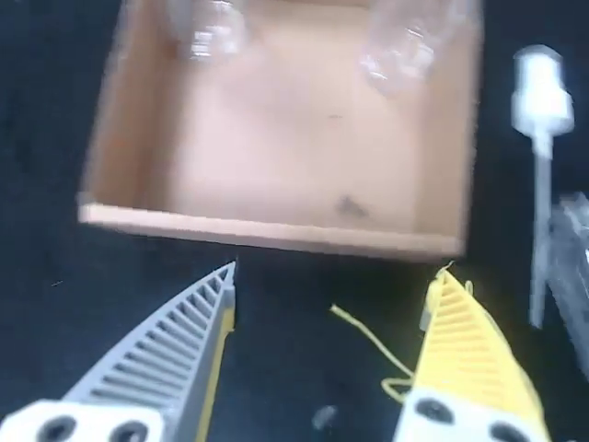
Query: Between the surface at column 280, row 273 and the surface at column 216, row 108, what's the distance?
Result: About 10.2 centimeters apart.
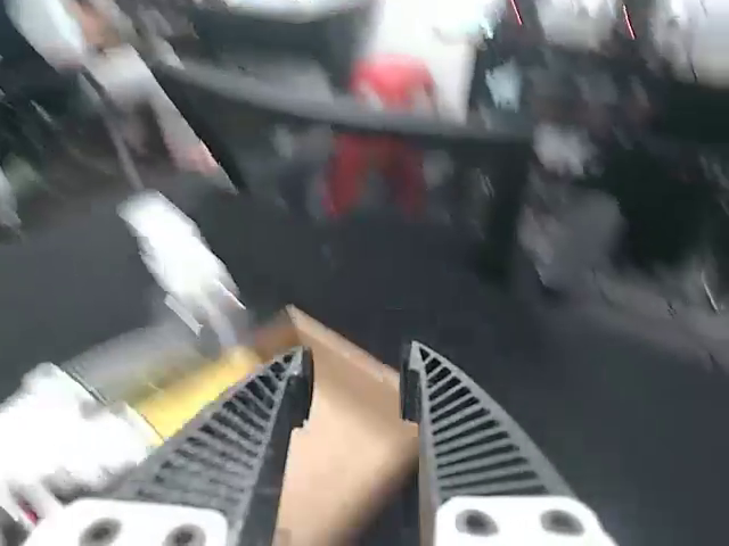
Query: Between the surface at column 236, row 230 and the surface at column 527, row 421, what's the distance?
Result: About 37.9 centimeters apart.
